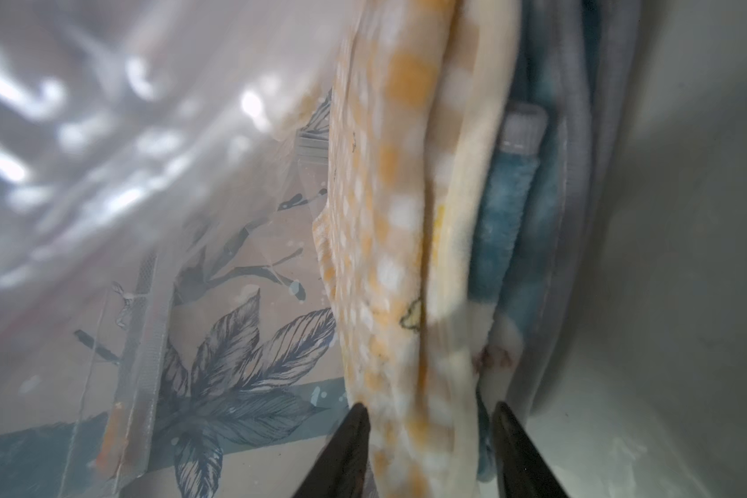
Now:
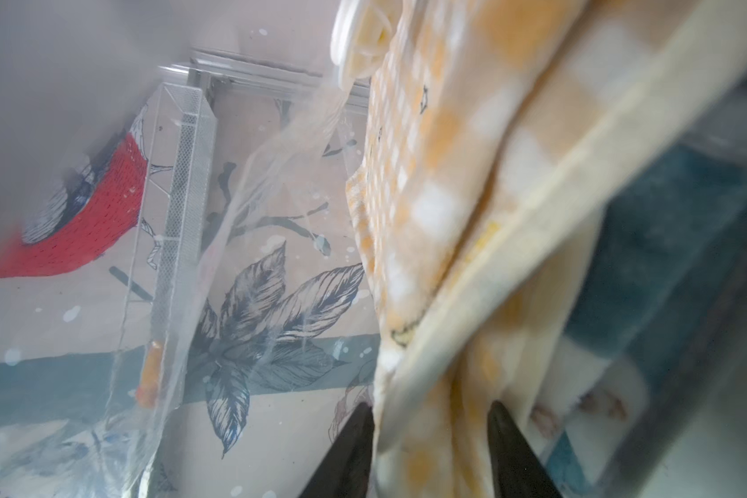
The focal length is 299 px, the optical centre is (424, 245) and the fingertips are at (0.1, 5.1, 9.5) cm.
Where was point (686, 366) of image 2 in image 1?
[540, 314]
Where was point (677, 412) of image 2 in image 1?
[540, 349]
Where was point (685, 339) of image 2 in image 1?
[535, 294]
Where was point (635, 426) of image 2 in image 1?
[516, 369]
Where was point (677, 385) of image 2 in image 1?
[538, 330]
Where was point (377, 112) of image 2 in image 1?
[333, 159]
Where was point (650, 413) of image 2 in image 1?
[525, 355]
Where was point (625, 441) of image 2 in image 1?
[511, 383]
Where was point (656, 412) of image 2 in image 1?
[528, 353]
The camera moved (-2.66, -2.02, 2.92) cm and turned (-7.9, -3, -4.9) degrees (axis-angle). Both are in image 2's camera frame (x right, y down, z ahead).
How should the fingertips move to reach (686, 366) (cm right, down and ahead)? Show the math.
In image 1: (540, 314)
Lens distortion: small
Without the rotation = (540, 314) rotated by (7.9, 3, 4.9) degrees = (551, 283)
Shift in x = 551 - 686 = -135 px
Pixels from centre = 551 - 424 = 127 px
Depth = (focal length × move right - pixels from centre × move ahead) / shift = (299 × (-2.66) - 127 × 2.92) / (-135) = (-795.34 - 370.84) / (-135) = -1166.18 / (-135) = 8.6 cm
Right of the camera ≈ 7.5 cm
Down from the camera ≈ 3.3 cm
Offset = (right, down, depth) - fingertips = (7.5, 3.3, 8.6) - (0.1, 5.1, 9.5) = (7.4, -1.8, -0.9) cm
Would closing now pinch that exact spot? no
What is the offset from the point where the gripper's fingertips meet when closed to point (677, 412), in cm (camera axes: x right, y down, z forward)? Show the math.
In image 1: (540, 349)
Lens distortion: small
Without the rotation = (540, 349) rotated by (7.9, 3, 4.9) degrees = (546, 316)
Shift in x = 546 - 677 = -131 px
Pixels from centre = 546 - 424 = 122 px
Depth = (focal length × move right - pixels from centre × move ahead) / shift = (299 × (-2.66) - 122 × 2.92) / (-131) = (-795.34 - 356.24) / (-131) = -1151.58 / (-131) = 8.8 cm
Right of the camera ≈ 7.5 cm
Down from the camera ≈ 4.6 cm
Offset = (right, down, depth) - fingertips = (7.5, 4.6, 8.8) - (0.1, 5.1, 9.5) = (7.4, -0.5, -0.7) cm
Would closing now pinch that exact spot? no
